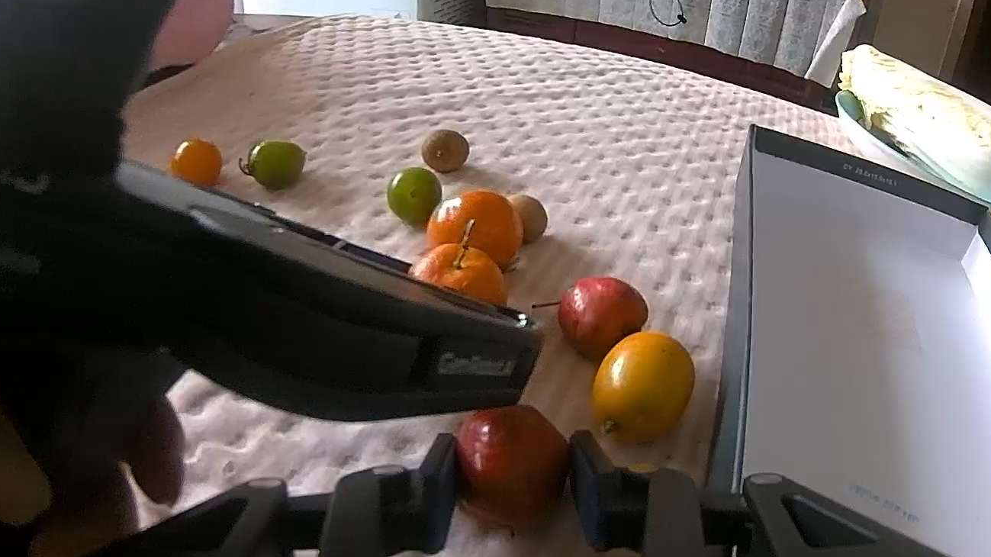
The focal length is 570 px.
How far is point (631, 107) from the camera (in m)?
0.405
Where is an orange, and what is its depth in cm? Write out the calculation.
Location: (490, 225)
Opposite edges: (434, 212), (522, 236)
Apparent size = √((522 - 434)² + (236 - 212)²) = 91 px
True size ≈ 3.8 cm
Distance from the camera = focal length × true size / apparent size = 570 × 3.8 / 91 = 23.8 cm
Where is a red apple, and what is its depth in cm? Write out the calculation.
Location: (600, 311)
Opposite edges: (566, 339), (632, 286)
Apparent size = √((632 - 566)² + (339 - 286)²) = 85 px
True size ≈ 3.1 cm
Distance from the camera = focal length × true size / apparent size = 570 × 3.1 / 85 = 20.8 cm
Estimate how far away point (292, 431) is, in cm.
17.7
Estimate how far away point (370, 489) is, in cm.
8.8
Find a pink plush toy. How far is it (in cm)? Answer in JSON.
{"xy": [194, 29], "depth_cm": 39.8}
